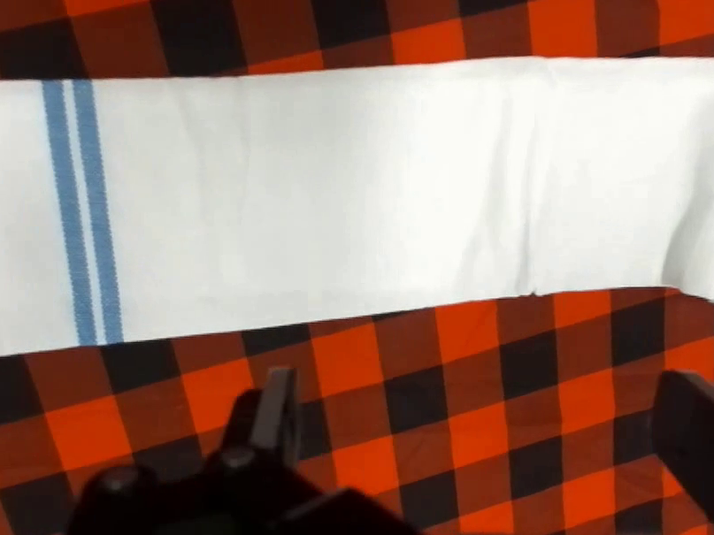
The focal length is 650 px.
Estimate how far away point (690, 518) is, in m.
0.509
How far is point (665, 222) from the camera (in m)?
0.419
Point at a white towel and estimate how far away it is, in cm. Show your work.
Location: (151, 209)
Edges: (408, 66), (411, 308)
Span in pixels = √((411 − 408)² + (308 − 66)²) = 242 px
Real span ≈ 13.9 cm
Distance = focal length × real span ÷ span in pixels = 650 × 13.9 ÷ 242 = 37.3 cm
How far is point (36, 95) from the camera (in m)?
0.322
